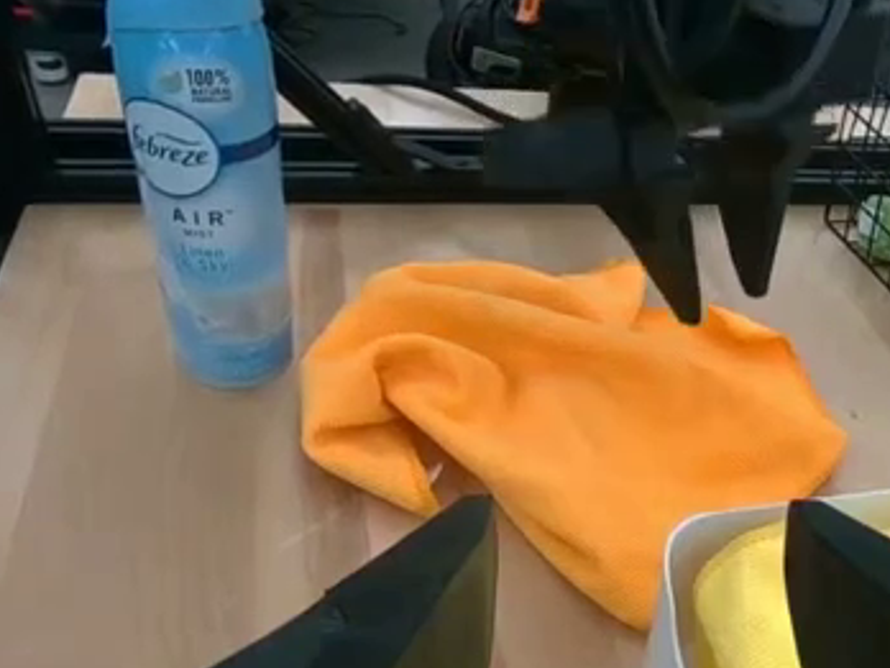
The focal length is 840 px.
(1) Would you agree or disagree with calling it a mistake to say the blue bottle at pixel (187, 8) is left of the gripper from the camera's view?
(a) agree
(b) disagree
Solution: b
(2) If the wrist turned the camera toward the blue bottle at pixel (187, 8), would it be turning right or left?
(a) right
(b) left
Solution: b
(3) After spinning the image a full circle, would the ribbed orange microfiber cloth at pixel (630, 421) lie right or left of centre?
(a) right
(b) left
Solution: a
